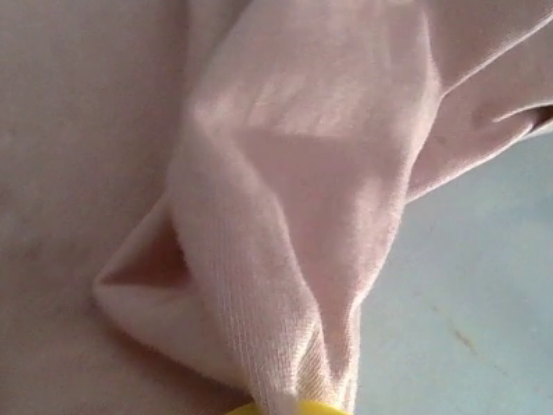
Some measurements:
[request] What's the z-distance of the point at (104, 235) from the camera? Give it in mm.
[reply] 141
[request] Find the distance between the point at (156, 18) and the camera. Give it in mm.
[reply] 161
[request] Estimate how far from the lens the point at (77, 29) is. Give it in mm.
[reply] 149
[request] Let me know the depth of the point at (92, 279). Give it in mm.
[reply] 136
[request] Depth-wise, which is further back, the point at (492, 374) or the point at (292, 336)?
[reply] point at (492, 374)
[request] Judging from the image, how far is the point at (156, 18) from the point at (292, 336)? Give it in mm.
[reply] 116
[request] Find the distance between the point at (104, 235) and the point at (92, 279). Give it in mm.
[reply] 12
